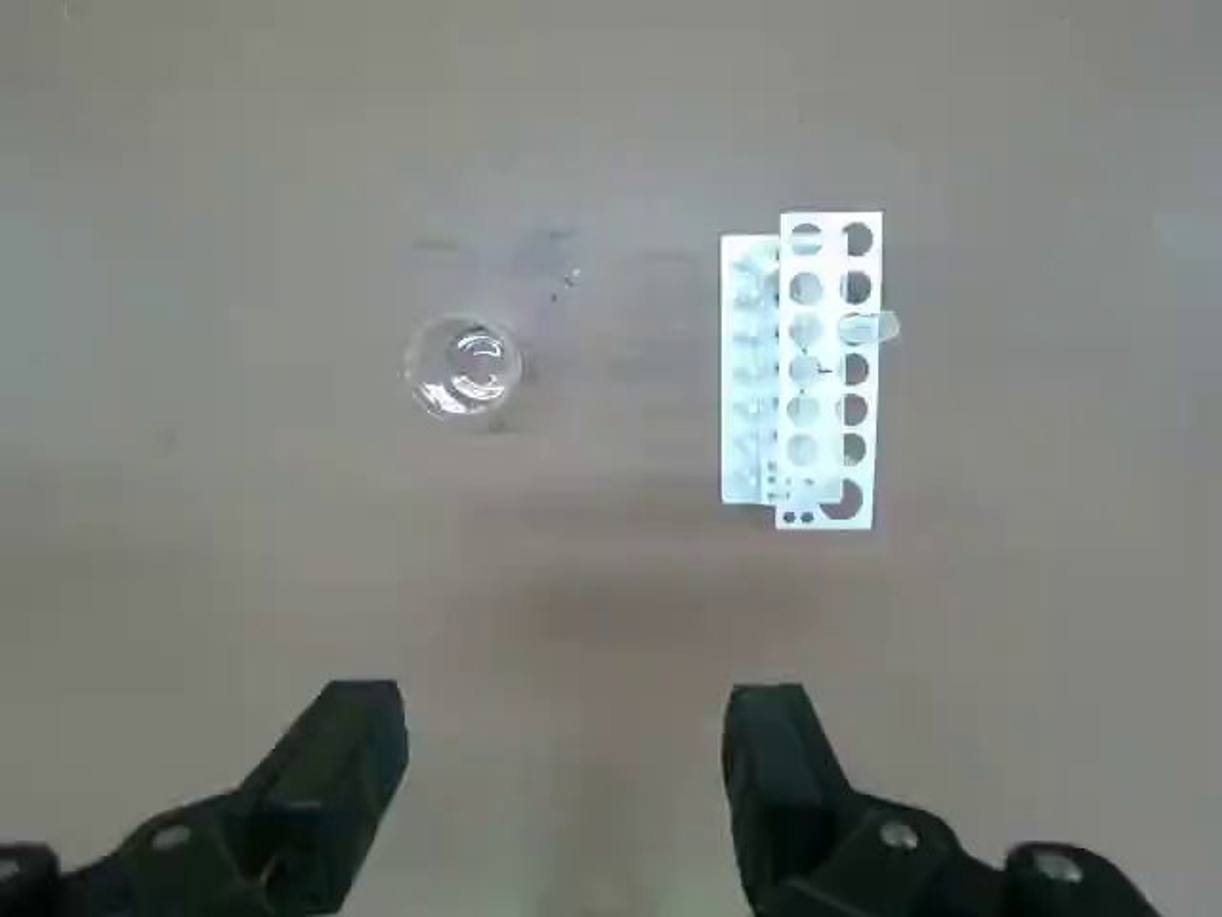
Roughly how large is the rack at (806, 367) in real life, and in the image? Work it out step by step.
Physical span ≈ 22.0 cm
Opposite edges: (801, 213), (801, 528)
Span in pixels = 528 − 213 = 315 px
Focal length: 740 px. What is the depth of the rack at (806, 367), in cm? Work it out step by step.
Distance from the camera = focal length × physical span ÷ span in pixels = 740 × 22.0 ÷ 315 = 51.7 cm
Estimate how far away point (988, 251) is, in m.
0.59
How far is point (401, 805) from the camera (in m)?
0.68
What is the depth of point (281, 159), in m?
0.59
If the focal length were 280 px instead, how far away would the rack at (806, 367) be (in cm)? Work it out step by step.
Distance from the camera = focal length × physical span ÷ span in pixels = 280 × 22.0 ÷ 315 = 19.6 cm
